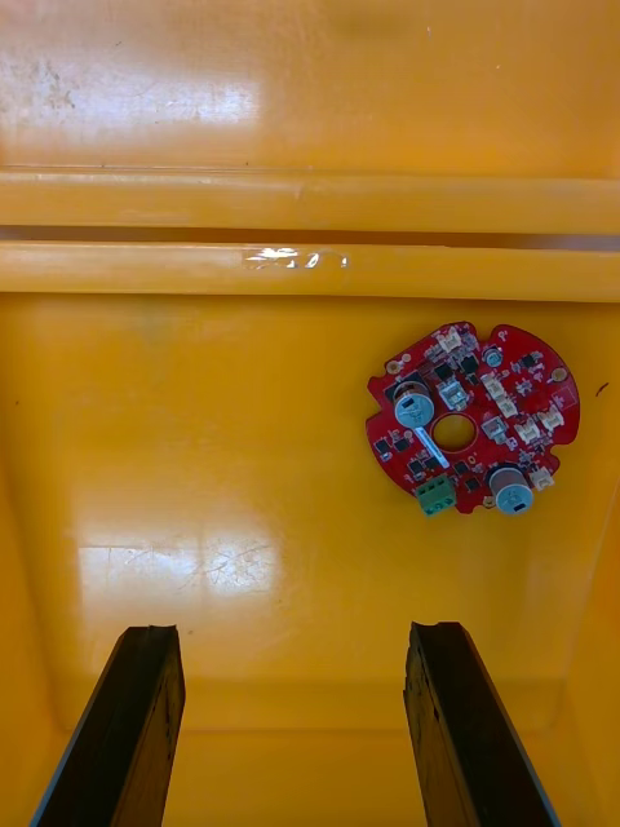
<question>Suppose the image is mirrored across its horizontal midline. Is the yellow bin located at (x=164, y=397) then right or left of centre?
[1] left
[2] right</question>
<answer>[1]</answer>
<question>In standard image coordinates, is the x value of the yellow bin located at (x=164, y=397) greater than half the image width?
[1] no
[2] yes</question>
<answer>[1]</answer>
